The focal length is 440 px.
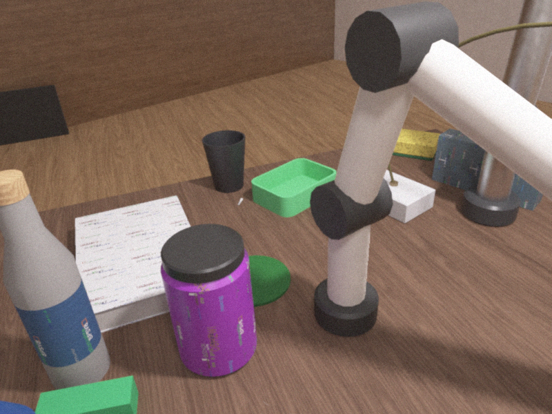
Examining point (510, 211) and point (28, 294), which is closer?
point (28, 294)

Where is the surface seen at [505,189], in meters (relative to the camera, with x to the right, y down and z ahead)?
(0.338, -0.026, 0.643)

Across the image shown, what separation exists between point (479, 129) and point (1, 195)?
36.6 cm

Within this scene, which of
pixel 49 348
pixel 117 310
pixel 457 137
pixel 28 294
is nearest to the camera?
pixel 28 294

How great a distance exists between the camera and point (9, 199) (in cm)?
34.6

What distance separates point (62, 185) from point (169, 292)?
248.3 cm

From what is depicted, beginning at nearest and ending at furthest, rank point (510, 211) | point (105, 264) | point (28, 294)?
point (28, 294), point (105, 264), point (510, 211)

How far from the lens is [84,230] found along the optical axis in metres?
0.646

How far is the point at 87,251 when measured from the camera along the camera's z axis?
600 millimetres

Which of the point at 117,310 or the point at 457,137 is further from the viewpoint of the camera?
the point at 457,137

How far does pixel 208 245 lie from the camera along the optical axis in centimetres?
41.2

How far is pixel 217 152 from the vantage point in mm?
738

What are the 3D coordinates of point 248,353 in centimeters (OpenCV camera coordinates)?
(-2.9, 15.3, 45.6)

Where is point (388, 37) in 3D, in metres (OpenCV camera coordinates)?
(0.076, -0.115, 0.295)

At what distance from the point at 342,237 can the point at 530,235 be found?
38.0cm

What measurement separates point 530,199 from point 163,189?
62.5cm

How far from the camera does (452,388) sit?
1.405ft

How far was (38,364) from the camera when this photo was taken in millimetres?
477

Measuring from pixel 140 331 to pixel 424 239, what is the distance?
0.411 metres

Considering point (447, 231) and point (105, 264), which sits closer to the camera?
point (105, 264)

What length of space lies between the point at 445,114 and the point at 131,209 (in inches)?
20.42

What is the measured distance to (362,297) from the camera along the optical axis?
48.6 cm

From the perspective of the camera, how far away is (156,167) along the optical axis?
2747 millimetres
